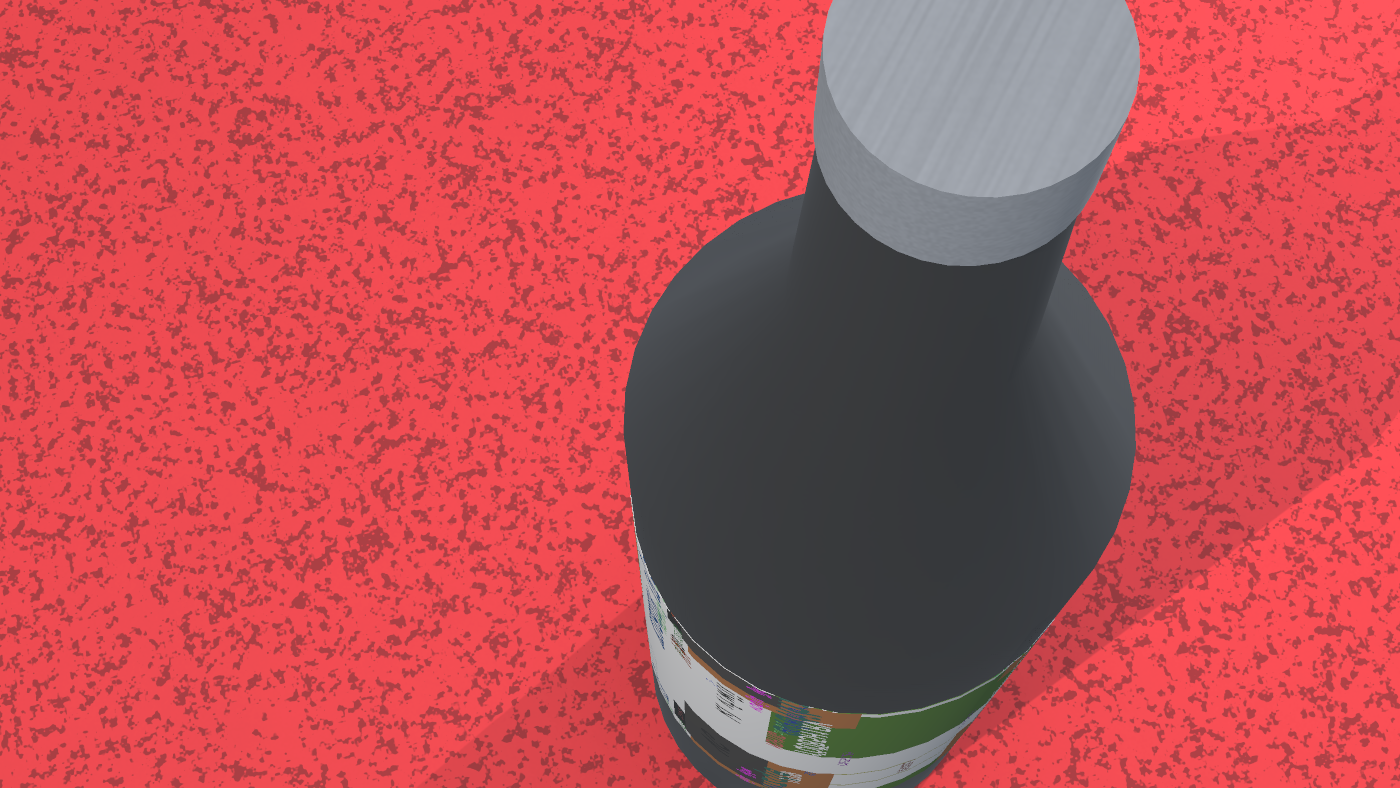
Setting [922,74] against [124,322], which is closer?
[922,74]

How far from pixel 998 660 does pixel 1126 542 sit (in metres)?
0.19

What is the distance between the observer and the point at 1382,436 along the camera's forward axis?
0.49 m

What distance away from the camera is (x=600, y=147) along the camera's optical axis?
1.703ft

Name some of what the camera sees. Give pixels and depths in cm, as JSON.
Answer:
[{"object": "bottle", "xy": [887, 402], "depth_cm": 24.4}]

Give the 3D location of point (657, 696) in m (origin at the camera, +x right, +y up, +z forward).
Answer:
(-0.010, -0.070, 0.468)

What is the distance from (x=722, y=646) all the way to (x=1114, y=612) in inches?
7.67

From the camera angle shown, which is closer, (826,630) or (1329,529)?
(826,630)

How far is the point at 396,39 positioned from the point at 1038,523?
304 millimetres

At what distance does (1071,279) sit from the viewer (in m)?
0.29

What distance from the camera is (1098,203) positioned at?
1.687 ft

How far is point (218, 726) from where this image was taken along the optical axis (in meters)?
0.47

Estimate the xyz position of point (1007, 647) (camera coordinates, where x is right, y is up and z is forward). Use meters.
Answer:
(0.045, -0.037, 0.296)

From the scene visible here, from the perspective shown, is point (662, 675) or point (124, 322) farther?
point (124, 322)

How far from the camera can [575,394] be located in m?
0.50

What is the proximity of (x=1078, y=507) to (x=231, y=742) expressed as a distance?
0.846 ft

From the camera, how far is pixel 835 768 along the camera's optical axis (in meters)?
0.38

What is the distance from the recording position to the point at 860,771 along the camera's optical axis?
388 millimetres
